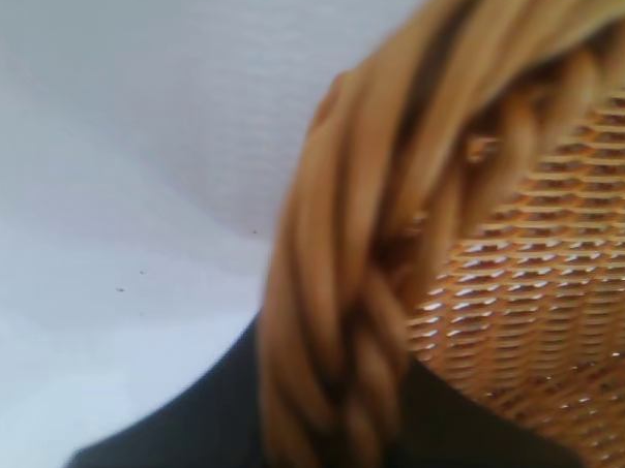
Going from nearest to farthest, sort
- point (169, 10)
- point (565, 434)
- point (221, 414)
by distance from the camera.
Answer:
1. point (221, 414)
2. point (169, 10)
3. point (565, 434)

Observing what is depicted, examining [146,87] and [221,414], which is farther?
[146,87]

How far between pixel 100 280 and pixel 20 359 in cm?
4.4

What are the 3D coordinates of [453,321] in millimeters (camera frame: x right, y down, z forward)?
(49, 30, 184)

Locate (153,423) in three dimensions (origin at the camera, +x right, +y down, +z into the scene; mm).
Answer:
(-20, 24, 69)

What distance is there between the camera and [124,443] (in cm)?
6.2

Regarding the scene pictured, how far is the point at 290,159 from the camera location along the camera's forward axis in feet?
0.650

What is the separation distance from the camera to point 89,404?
0.223 metres

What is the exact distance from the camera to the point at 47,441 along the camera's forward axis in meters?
0.225

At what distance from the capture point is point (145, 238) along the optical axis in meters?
0.198

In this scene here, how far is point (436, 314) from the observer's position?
0.181m

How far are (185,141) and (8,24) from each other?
0.198 feet

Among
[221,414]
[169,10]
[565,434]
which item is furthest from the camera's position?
[565,434]

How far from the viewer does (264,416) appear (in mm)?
71

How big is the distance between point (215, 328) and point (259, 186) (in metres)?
0.064

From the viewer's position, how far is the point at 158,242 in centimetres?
20.0

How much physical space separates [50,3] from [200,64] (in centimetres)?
4.5

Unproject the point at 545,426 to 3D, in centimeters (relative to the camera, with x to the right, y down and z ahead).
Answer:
(8.2, 6.8, 19.1)

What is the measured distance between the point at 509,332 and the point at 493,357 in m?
0.012

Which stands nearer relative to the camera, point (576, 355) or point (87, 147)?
point (87, 147)

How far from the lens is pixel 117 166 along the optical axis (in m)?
0.183

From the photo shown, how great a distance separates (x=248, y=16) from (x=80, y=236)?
9.6 cm

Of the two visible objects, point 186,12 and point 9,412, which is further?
point 9,412
